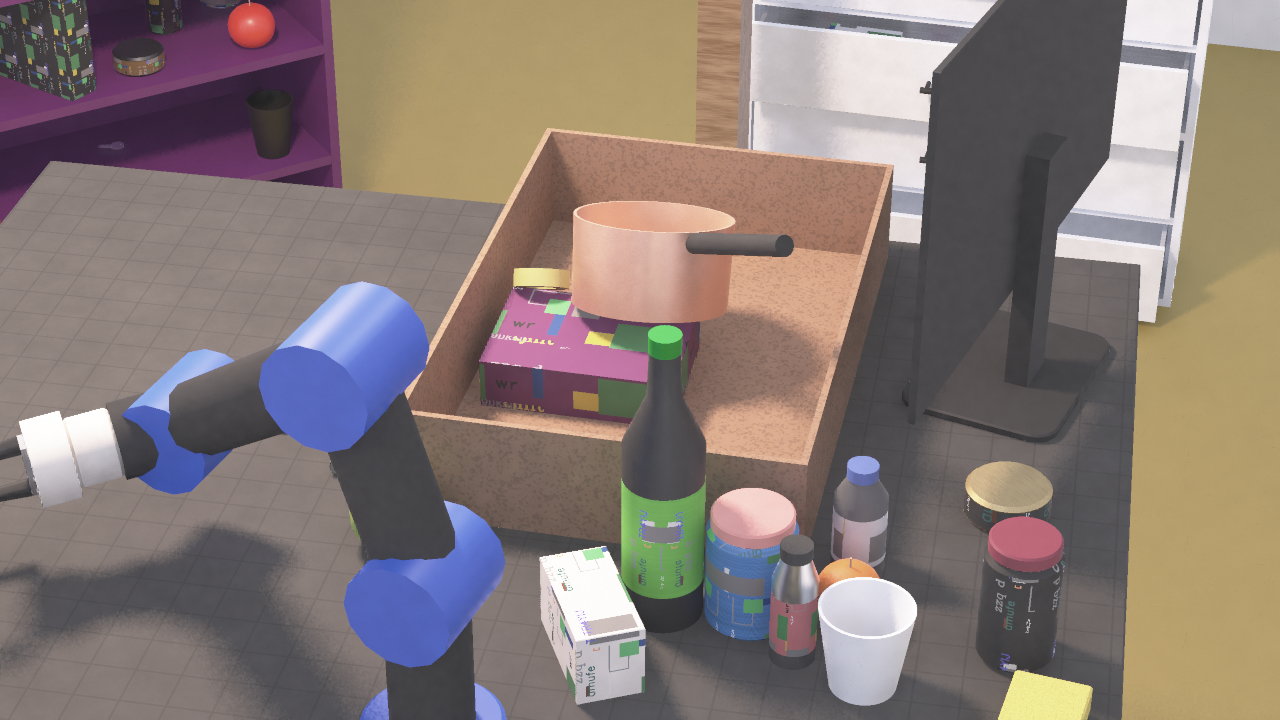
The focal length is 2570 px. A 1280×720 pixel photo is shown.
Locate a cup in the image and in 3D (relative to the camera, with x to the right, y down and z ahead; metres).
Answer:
[865,637], at (0.195, 0.240, 2.222)

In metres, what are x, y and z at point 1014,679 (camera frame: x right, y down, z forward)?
(0.329, 0.281, 2.257)

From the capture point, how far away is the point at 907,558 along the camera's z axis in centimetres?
245.9

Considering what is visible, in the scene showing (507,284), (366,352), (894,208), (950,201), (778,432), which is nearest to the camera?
(366,352)

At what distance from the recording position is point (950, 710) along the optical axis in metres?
2.27

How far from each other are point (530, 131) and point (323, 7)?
2.629 feet

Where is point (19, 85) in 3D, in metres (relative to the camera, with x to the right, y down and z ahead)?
(-1.022, -0.452, 4.229)

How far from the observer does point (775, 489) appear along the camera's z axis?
7.884 feet

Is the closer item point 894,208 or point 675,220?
point 675,220

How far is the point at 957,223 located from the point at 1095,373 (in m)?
0.40

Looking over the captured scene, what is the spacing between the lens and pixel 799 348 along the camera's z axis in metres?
2.77

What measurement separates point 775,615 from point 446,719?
0.32m

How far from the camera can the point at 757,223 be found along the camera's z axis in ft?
9.66

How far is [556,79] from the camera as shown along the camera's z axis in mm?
5241

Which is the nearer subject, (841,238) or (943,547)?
(943,547)

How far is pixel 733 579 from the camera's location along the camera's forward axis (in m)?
2.31

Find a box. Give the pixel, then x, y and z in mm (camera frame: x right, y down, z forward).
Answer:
(571, 359), at (-71, -1, 2642)

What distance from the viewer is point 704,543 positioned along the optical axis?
245.5cm

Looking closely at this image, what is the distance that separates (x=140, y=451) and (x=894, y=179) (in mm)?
2348
